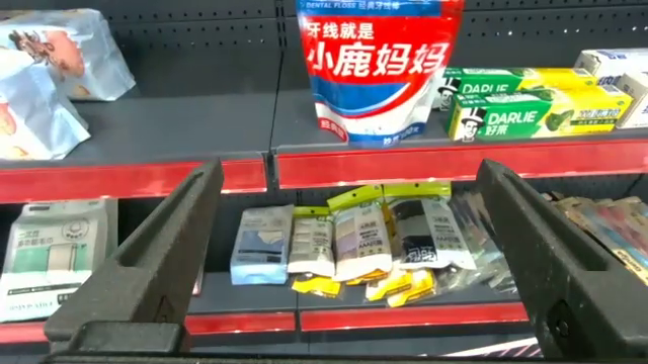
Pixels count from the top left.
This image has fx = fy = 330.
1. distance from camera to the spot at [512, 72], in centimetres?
Roughly 40.2 cm.
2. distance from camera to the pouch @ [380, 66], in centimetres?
Roughly 31.4 cm.
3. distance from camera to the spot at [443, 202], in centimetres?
Roughly 75.3 cm.
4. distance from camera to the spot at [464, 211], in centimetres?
Roughly 78.8 cm.
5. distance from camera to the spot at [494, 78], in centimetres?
Roughly 38.8 cm.
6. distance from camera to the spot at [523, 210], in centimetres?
Roughly 9.7 cm.
